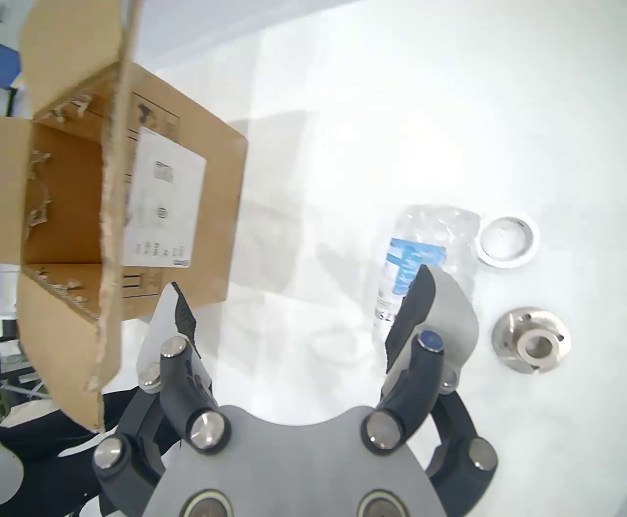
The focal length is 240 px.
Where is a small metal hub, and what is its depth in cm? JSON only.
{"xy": [530, 338], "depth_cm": 18.5}
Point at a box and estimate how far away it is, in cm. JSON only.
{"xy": [70, 156], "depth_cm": 35.4}
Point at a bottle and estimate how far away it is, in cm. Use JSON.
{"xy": [434, 236], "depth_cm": 17.8}
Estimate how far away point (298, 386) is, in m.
0.30
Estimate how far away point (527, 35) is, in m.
0.19
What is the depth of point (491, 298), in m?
0.21
